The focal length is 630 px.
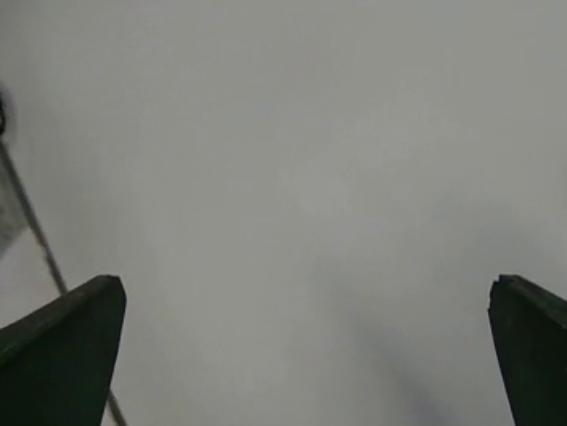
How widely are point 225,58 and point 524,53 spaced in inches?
9.53

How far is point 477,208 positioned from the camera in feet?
1.22

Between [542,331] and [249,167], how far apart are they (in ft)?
1.22

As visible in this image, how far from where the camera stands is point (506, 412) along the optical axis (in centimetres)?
33.3

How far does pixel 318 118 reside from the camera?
0.45 m

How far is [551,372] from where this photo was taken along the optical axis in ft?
0.36

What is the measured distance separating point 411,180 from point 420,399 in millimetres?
134

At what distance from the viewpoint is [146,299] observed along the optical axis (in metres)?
0.49

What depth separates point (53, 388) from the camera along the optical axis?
11.3 centimetres

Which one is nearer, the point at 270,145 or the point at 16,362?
the point at 16,362

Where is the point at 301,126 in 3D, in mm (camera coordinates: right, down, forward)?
(13, -63, 460)

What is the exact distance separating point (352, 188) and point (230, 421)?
0.17 metres

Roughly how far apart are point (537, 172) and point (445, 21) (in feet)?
0.42

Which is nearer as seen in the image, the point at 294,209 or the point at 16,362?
the point at 16,362

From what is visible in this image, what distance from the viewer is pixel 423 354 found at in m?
0.37

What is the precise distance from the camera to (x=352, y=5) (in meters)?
0.47

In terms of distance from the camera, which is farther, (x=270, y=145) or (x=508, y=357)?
(x=270, y=145)

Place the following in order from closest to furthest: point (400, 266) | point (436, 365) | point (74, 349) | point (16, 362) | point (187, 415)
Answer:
point (16, 362) < point (74, 349) < point (436, 365) < point (400, 266) < point (187, 415)

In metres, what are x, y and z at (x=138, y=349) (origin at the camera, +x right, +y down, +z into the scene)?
(-0.107, 0.102, 0.480)

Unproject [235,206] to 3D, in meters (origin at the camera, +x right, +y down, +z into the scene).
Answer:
(-0.035, -0.005, 0.470)

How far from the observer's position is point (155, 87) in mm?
557

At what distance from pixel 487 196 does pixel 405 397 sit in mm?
127

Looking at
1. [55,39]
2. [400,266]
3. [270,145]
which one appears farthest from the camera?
[55,39]
